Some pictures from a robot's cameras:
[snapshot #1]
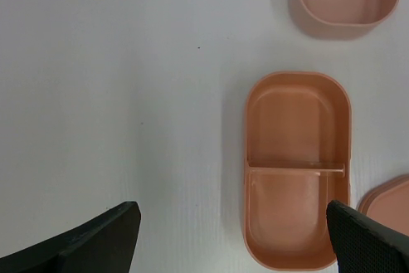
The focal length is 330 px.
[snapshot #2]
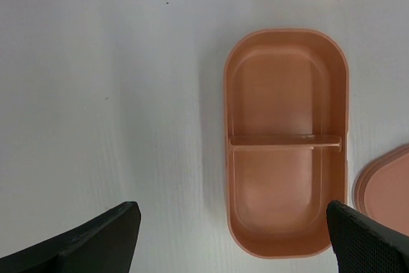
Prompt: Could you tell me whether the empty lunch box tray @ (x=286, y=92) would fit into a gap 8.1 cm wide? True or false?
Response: false

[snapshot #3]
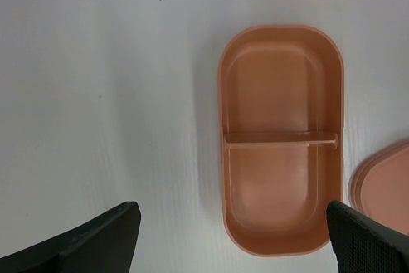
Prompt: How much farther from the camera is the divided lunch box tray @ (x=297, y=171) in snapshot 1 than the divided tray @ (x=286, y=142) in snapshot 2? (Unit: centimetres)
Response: 4.7 cm

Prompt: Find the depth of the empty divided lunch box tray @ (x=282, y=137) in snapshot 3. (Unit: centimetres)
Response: 28.9 cm

